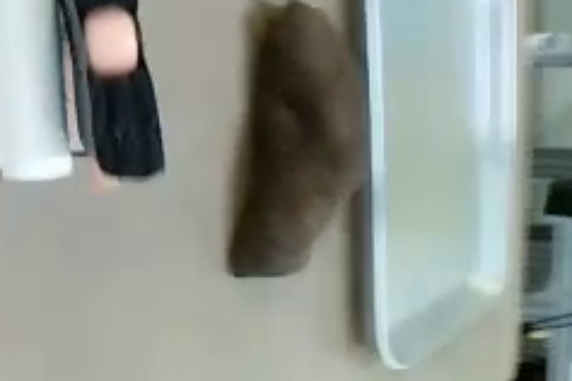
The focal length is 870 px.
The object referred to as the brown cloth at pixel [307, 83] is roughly 17 centimetres long.
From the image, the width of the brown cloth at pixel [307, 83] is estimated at 8 centimetres.
